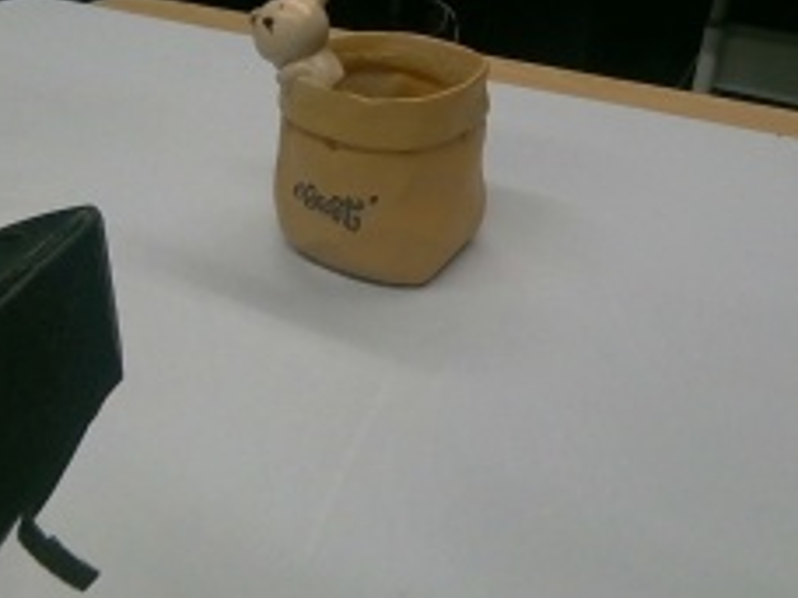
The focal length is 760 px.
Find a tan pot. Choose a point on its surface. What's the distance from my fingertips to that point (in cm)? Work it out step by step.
Where the fingertips would meet: pixel (481, 257), depth ≈ 11.2 cm
Tan pot: pixel (379, 169), depth ≈ 26.3 cm
Ahead = object depth - fingertip depth = 26.3 - 11.2 = 15.1 cm
Right of the fingertips ≈ -2.3 cm
Down from the fingertips ≈ -2.2 cm
Total distance = √(ahead² + right² + down²) = √(15.1² + (-2.3)² + (-2.2)²) = 15.4 cm
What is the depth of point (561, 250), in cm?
31.5
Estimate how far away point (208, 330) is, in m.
0.270
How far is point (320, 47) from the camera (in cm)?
26.8
